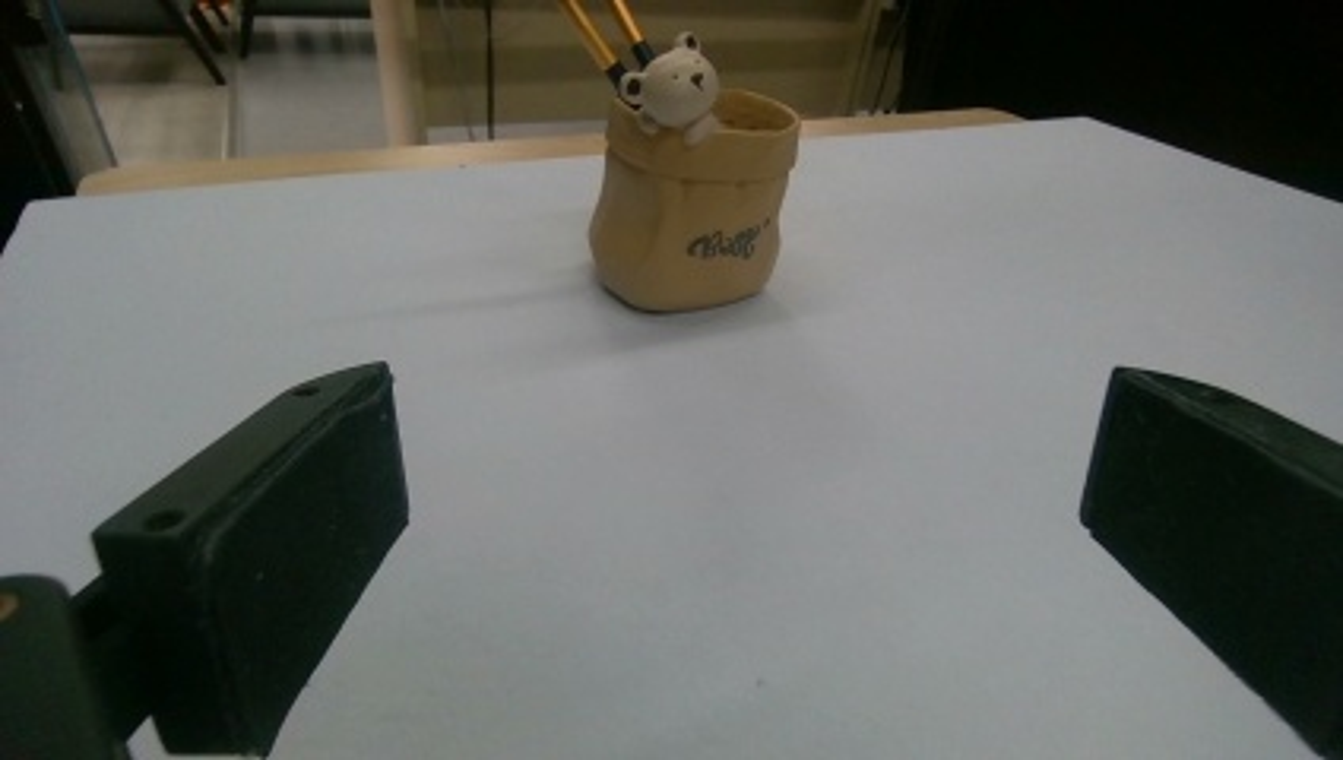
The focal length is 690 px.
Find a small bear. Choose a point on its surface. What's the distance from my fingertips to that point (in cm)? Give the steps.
Where the fingertips would meet: at (733, 419), depth ≈ 11.2 cm
Small bear: at (673, 87), depth ≈ 23.4 cm
Forward = object depth − fingertip depth = 23.4 − 11.2 = 12.2 cm
Right of the fingertips ≈ -0.9 cm
Down from the fingertips ≈ -10.6 cm
Distance = √(forward² + right² + down²) = √(12.2² + (-0.9)² + (-10.6)²) = 16.2 cm
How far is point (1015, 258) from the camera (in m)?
0.375
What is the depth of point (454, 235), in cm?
33.2
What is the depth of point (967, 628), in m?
0.179
